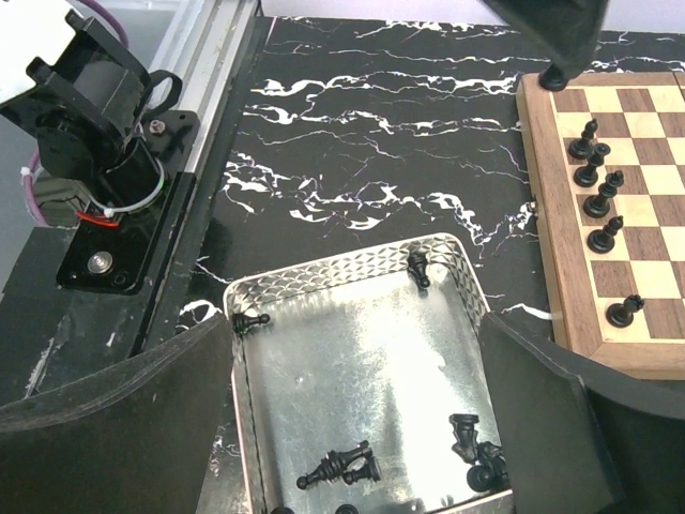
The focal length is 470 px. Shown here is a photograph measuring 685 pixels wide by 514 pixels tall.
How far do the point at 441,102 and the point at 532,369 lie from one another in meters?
0.408

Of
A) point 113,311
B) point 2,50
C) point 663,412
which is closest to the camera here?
point 663,412

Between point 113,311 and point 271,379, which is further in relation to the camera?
point 113,311

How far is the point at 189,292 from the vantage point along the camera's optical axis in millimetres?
379

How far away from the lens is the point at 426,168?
16.65 inches

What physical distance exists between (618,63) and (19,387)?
0.619m

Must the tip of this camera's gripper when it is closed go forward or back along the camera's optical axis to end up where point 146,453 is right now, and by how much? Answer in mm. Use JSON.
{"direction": "back", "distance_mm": 61}

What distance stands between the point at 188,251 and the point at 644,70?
0.488 metres

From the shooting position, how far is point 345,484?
0.976 ft

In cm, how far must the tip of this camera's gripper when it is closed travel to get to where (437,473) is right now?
19.9

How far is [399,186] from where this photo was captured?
415 mm

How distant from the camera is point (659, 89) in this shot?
1.370 ft

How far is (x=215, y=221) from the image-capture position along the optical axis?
0.412 m

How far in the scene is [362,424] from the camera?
316 millimetres

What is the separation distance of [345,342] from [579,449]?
27.0 centimetres

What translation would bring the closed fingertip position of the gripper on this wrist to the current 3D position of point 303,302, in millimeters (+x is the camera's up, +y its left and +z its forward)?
(-15, 35, 214)

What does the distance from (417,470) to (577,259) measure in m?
0.193

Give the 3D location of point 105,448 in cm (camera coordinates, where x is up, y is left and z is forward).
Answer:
(-3.0, 3.7, 7.4)

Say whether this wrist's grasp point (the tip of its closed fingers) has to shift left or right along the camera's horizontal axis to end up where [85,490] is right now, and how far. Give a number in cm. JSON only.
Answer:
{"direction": "left", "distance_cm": 4.3}

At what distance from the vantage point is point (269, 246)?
0.395 m

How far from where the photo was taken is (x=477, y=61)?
0.488 metres

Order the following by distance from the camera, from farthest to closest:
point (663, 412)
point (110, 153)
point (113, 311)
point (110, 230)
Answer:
point (110, 230) > point (113, 311) > point (110, 153) > point (663, 412)

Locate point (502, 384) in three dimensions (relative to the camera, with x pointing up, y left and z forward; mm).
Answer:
(-35, -43, 123)

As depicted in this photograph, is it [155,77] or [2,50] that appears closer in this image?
[2,50]

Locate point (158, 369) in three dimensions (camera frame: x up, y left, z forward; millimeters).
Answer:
(-23, 37, 96)

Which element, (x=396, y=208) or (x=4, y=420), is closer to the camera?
(x=4, y=420)
